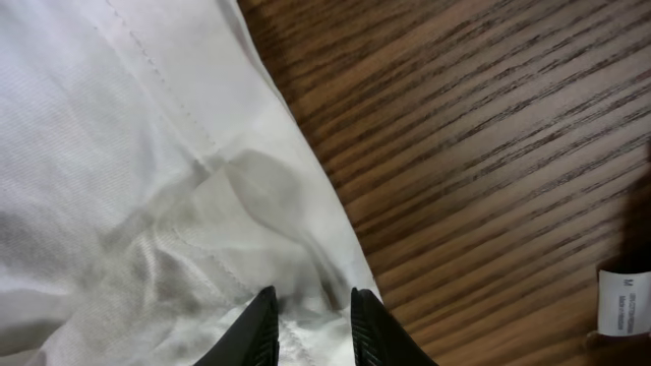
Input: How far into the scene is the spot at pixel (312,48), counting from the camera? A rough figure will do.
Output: 8 centimeters
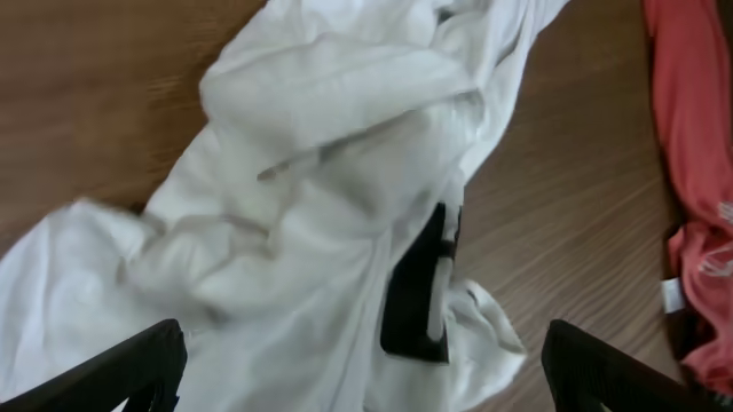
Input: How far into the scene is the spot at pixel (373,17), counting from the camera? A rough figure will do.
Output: 20 centimeters
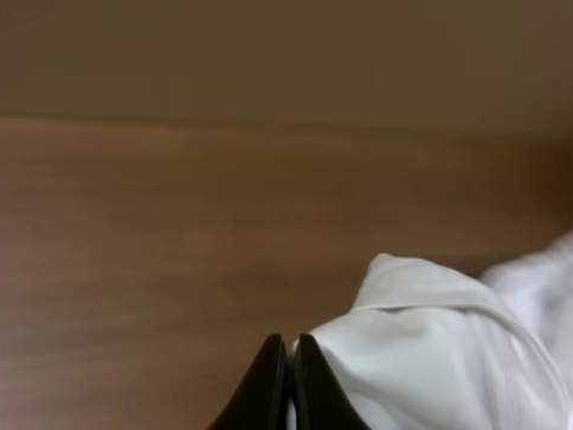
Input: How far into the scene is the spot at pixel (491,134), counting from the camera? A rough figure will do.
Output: 54 centimeters
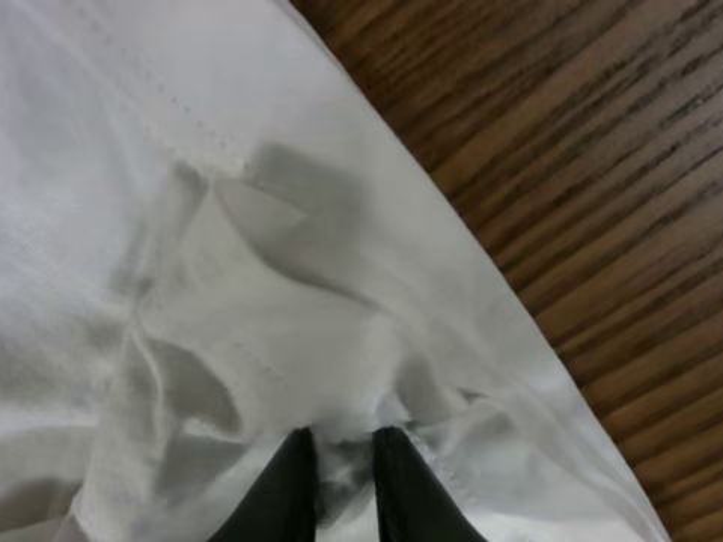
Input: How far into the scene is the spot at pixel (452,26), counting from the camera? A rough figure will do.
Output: 7 centimeters
